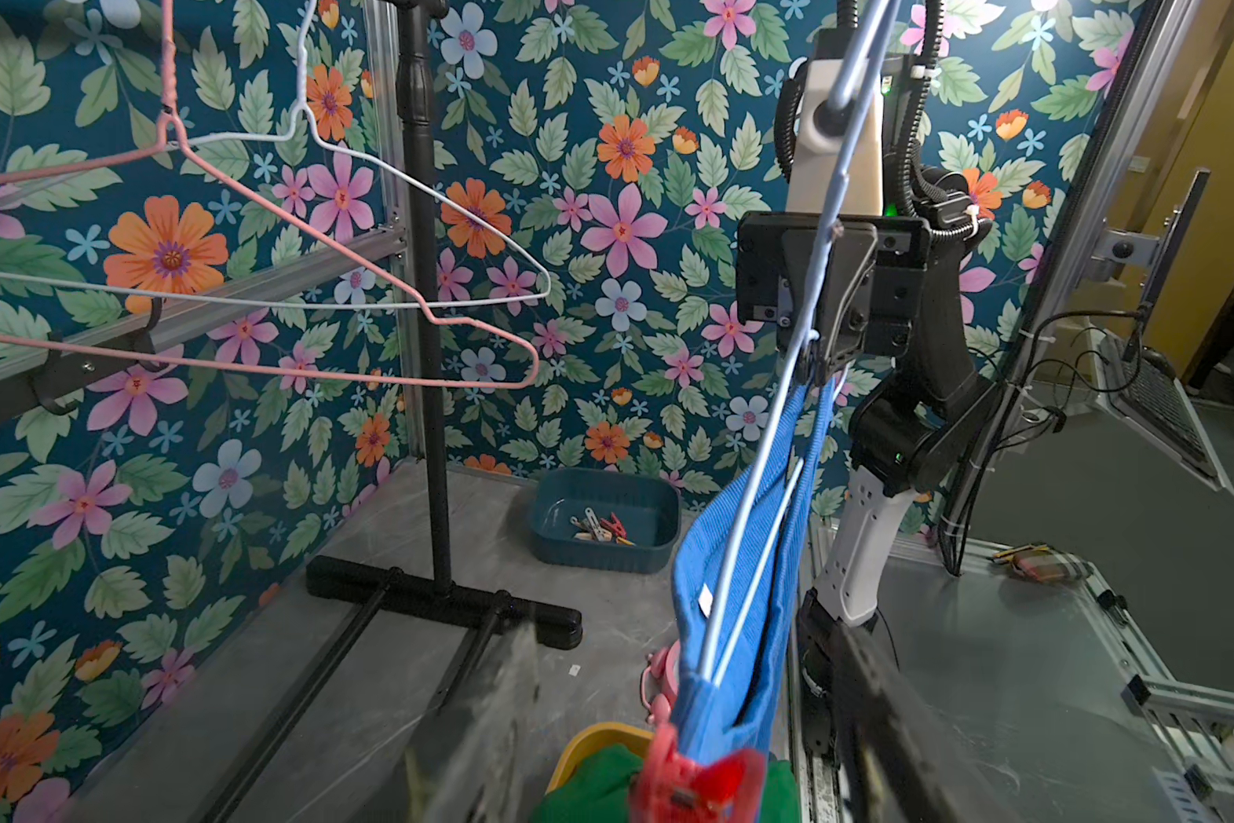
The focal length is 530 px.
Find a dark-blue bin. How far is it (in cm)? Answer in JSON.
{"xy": [574, 491], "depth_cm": 97.7}
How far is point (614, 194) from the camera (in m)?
0.854
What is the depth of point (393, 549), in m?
0.836
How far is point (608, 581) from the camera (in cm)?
83.8
